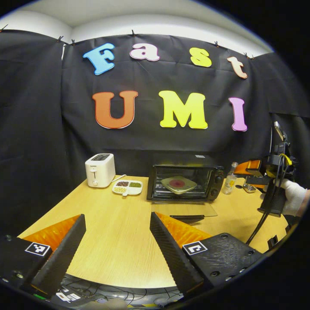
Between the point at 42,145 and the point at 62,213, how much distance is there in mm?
498

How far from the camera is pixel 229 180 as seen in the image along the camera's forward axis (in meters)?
0.620

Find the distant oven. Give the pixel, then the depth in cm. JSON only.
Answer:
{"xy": [185, 183], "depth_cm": 63.7}

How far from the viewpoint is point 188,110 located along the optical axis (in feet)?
2.810

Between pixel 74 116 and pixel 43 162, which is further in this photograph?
pixel 74 116

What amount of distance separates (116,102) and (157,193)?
2.208ft

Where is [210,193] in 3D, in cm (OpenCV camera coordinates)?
(25.4, 18.2, 55.2)

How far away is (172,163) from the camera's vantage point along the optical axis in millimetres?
555

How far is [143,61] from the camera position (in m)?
0.764

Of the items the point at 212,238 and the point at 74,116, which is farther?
the point at 74,116

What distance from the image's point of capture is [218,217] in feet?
1.498

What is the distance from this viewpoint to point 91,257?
239 mm

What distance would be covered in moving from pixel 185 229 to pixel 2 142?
2.671 feet

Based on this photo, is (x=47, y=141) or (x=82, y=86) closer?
(x=47, y=141)

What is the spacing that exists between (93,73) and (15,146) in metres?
0.748

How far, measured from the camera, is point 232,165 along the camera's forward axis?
0.617 metres

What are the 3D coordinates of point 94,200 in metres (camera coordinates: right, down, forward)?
(-0.256, 0.228, 0.525)

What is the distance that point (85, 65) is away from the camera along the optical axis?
702 mm
